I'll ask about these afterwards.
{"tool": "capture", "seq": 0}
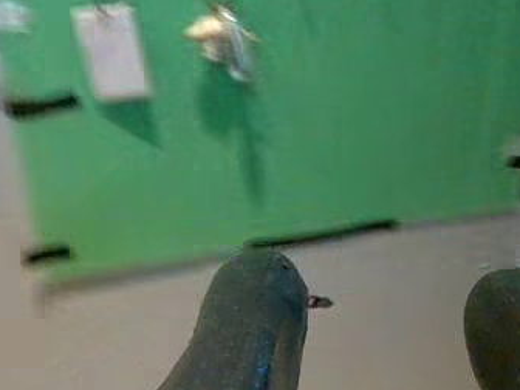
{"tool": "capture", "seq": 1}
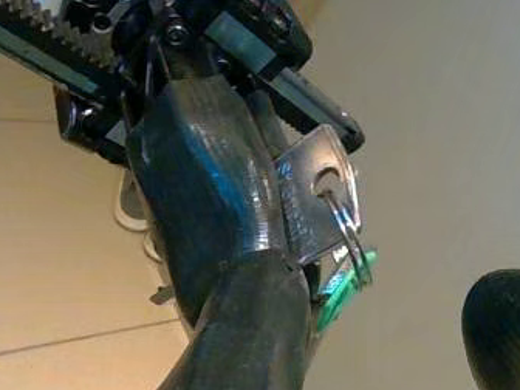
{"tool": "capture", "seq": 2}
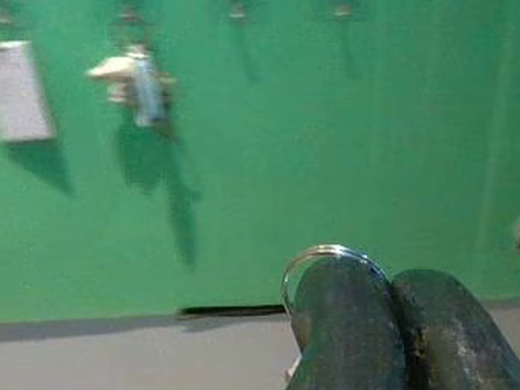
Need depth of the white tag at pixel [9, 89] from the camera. ~518 millimetres
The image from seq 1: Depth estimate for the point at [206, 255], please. ~119 millimetres
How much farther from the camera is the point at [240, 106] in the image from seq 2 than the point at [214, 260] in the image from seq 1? 416 millimetres
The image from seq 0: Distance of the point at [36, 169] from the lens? ~591 millimetres
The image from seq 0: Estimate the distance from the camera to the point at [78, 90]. ~573 millimetres
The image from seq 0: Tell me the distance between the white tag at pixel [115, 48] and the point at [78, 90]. ~50 millimetres
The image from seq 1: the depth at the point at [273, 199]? ~121 millimetres
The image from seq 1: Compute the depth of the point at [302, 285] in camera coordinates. ~99 millimetres
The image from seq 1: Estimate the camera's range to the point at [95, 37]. ~150 millimetres
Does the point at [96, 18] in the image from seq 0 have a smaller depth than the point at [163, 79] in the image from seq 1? Nope
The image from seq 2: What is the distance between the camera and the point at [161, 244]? ~577 millimetres
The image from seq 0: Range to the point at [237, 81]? ~604 millimetres
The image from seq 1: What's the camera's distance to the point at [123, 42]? ~150 millimetres
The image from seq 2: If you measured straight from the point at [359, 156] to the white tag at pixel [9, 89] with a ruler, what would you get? ~283 millimetres
